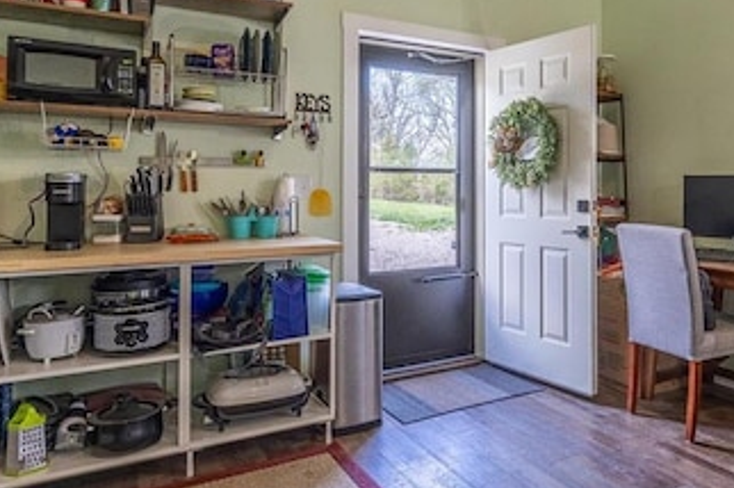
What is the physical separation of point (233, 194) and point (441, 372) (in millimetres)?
1600

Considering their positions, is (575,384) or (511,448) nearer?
(511,448)

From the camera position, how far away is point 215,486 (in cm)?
265

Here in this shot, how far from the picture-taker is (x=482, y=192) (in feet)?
12.9

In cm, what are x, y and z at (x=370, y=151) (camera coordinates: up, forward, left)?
(56, 374, -4)

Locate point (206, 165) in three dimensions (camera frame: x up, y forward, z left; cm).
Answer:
(39, 317, 73)

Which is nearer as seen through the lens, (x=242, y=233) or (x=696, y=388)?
(x=696, y=388)

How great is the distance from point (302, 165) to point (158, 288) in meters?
0.98

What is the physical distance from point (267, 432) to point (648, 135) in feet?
8.83

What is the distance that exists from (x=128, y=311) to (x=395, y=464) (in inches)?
47.4

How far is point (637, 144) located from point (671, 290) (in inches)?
57.2

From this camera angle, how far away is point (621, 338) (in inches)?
130

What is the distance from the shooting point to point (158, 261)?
249 cm

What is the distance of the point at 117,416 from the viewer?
271 cm

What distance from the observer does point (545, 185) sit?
337 centimetres

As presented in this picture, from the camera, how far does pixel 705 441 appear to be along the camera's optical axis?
2671 millimetres

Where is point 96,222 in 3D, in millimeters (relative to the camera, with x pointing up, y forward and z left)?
(113, 2929, 1094)

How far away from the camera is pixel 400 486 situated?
2519mm

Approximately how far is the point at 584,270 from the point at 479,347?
1.06 m

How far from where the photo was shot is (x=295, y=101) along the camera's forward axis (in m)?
3.30
